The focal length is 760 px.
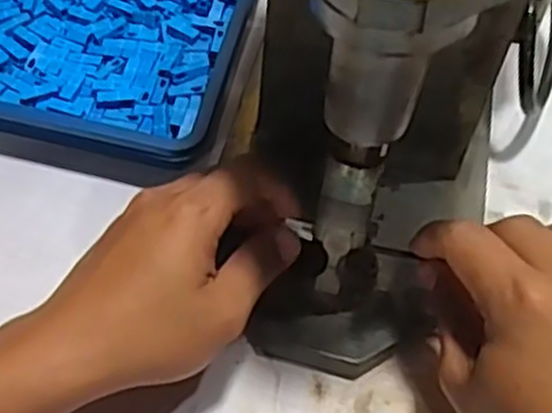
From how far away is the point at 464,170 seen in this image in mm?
473

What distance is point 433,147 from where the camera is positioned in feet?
1.479

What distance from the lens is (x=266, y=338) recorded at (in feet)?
1.317

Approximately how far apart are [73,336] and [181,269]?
0.179ft

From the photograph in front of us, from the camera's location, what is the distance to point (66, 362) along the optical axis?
31.2 cm

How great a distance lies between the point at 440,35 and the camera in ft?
0.873

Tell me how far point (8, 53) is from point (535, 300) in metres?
0.370

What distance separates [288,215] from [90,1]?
0.861ft

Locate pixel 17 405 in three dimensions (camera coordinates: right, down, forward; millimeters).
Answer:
(-107, 83, 304)

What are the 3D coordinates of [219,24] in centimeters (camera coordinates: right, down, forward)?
(-4.0, -12.7, 52.5)

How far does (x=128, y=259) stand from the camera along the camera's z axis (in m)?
0.330

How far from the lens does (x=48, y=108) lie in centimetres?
46.9

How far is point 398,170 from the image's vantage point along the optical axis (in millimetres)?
463

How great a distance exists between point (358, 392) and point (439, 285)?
0.235 feet

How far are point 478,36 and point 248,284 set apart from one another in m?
0.166

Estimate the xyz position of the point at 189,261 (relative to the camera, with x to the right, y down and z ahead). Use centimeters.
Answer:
(-3.8, 2.4, 33.2)

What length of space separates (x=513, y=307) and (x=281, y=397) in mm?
132

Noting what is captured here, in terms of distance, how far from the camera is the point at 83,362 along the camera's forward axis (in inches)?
12.35
